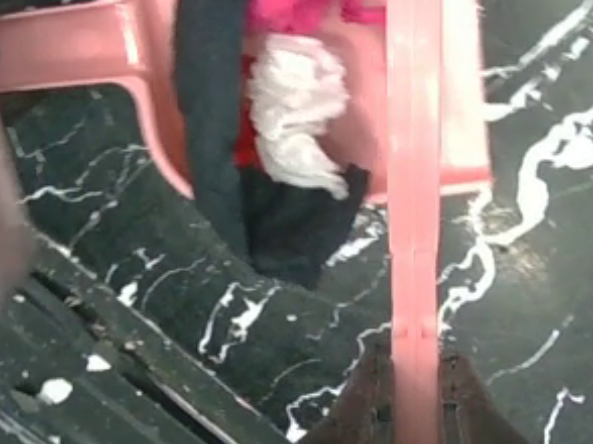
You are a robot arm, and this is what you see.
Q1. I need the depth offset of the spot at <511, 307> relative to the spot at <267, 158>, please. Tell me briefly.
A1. 4.8 cm behind.

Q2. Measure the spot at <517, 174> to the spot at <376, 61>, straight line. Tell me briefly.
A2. That's roughly 7.3 cm.

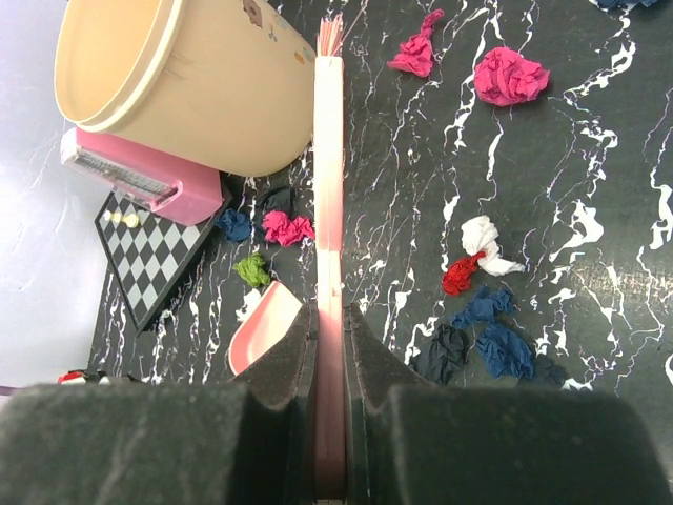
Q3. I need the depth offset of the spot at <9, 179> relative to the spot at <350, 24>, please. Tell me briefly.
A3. 19.4 cm behind.

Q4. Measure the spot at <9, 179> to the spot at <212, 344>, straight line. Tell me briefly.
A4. That's roughly 50.5 cm.

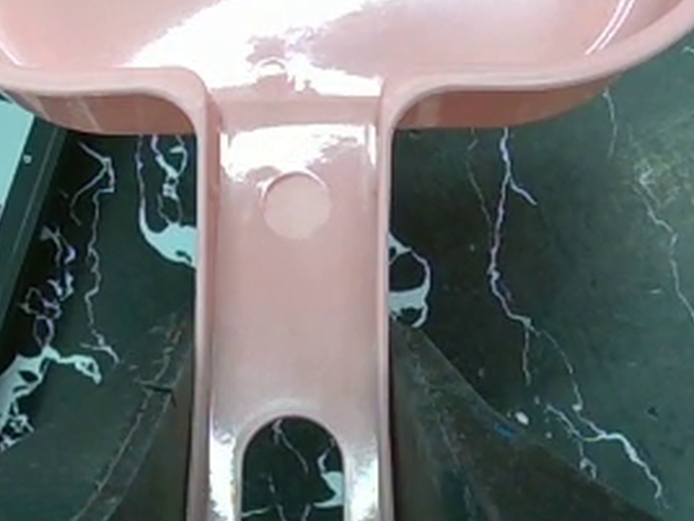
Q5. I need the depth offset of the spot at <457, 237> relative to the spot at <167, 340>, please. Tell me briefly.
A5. 20.6 cm behind.

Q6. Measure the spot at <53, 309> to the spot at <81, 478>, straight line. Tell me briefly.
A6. That's roughly 29.0 cm.

